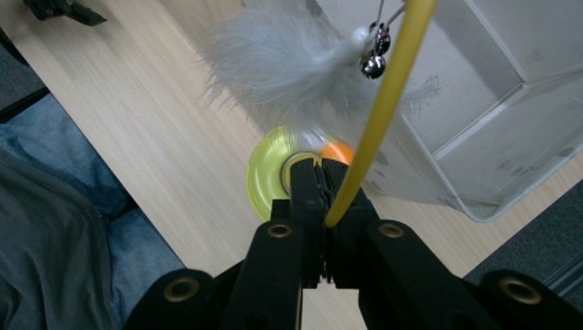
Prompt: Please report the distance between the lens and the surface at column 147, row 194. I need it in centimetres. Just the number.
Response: 41.1

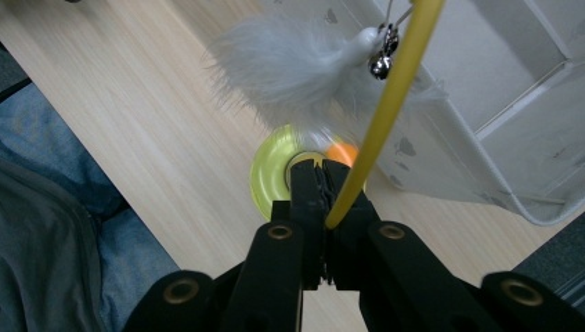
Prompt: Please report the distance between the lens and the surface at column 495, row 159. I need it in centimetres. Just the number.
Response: 30.2

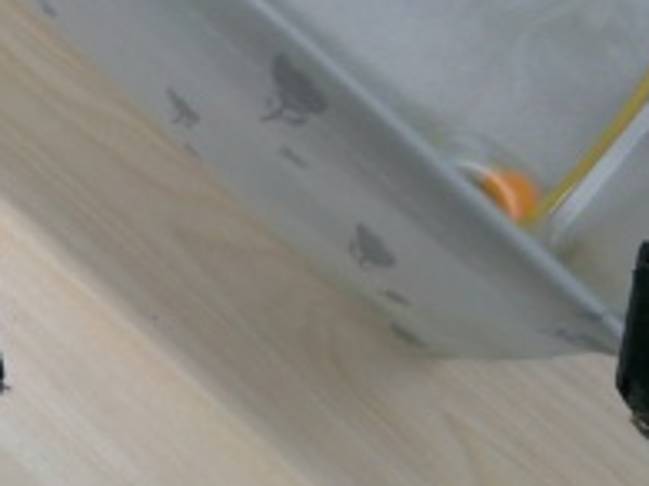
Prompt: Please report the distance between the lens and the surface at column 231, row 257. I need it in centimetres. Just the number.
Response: 35.9

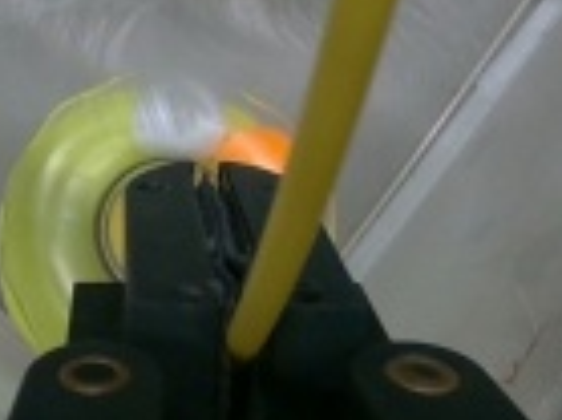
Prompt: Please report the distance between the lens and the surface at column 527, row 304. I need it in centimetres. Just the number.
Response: 22.0

